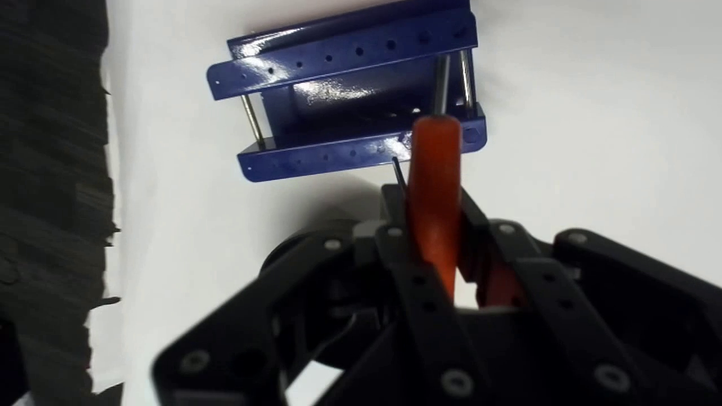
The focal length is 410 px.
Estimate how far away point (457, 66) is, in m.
0.28
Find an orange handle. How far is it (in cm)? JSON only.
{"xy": [435, 172], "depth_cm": 14.2}
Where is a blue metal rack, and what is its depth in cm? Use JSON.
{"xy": [339, 68], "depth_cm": 26.8}
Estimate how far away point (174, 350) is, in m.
0.08
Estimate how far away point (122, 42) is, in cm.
35.0
